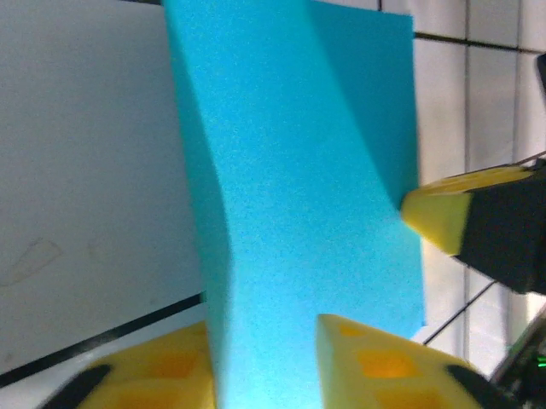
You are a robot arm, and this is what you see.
the point at 464,166 z-depth = 24 centimetres
estimated depth of the point at 37,269 = 9 centimetres
depth reading for the point at 353,359 = 7 centimetres
distance camera to the sheet near 298,188 = 14 centimetres
the point at 398,41 z distance from camera = 18 centimetres
the point at 496,99 distance to camera = 27 centimetres
deeper of the point at 436,85 and the point at 231,123 = the point at 436,85
Euclidean the sheet near 298,188–the point at 496,99 = 23 centimetres
